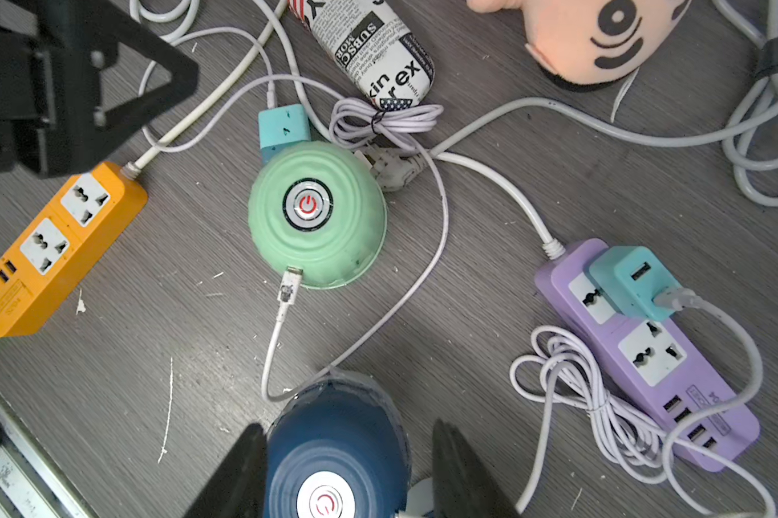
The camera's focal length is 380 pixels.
Turn the image upside down: which of the green grinder or the purple strip would now appear lower?
The green grinder.
Would sliding the green grinder rightward in the image start closing the horizontal gap to the purple strip?
Yes.
If x-coordinates increased from the right edge toward the left edge, would the purple strip have a higher x-coordinate than the green grinder?
No.
